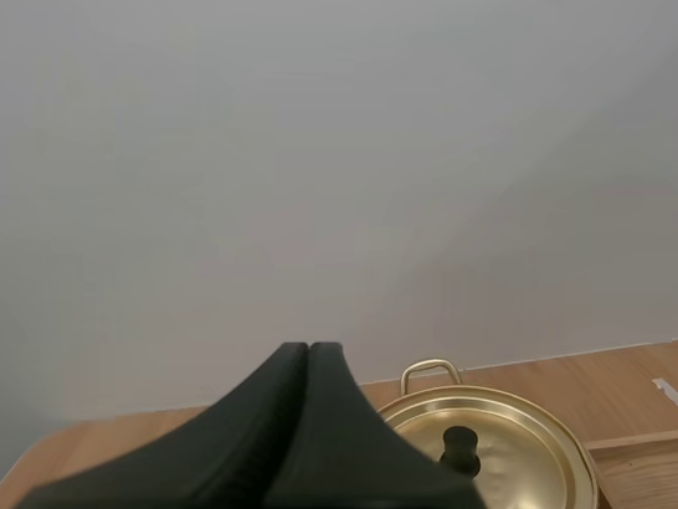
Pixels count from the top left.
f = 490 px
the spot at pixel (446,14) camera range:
0.39 metres.
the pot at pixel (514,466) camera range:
0.32 metres.
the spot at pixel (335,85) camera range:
0.41 metres.
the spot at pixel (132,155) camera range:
0.44 metres.
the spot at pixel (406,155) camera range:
0.44 metres.
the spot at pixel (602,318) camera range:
0.52 metres.
